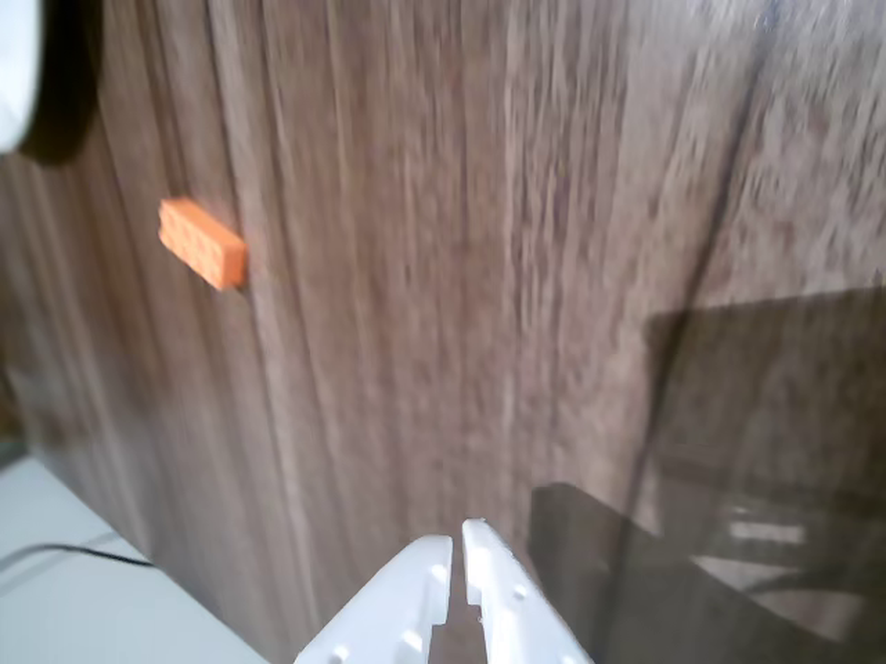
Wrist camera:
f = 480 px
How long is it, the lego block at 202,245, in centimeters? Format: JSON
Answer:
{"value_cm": 4.1}
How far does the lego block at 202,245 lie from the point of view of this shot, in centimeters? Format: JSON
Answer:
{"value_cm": 16.9}
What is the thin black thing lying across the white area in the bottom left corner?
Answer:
Cable
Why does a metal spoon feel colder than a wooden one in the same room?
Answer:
Metal conducts heat away from your hand faster than wood does.
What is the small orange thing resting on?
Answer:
A wood-grain surface
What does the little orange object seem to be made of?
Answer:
It seems to be made of plastic.
